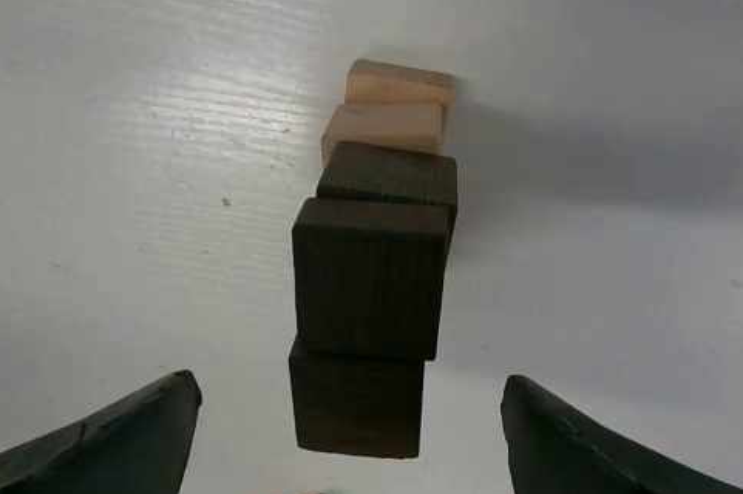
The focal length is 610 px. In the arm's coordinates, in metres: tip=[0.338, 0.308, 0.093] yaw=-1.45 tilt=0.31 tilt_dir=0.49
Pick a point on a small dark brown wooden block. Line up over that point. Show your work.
Small dark brown wooden block: at (368, 258)
Spot straight below the gripper: (347, 388)
Error right in the image ≈ 0.006 m
Error up in the image ≈ 0.042 m
Image right, in the arm's axes = (cos(yaw), sin(yaw)) = (cos(-1.45), sin(-1.45)) = (0.121, -0.993)
Image up, in the arm's axes = (-sin(yaw), cos(yaw)) = (0.993, 0.121)
Move = error right × image right + error up × image up = 0.006 × (0.121, -0.993) + 0.042 × (0.993, 0.121) = (0.042, -0.001) m
Goal = tip + move = (0.338, 0.308) + (0.042, -0.001) = (0.380, 0.307) m
Length of the move = √(0.042² + (-0.001)²) = 0.042 m
Lined up before the move (within 0.02 m)? 0.042 ≥ 0.02, so no
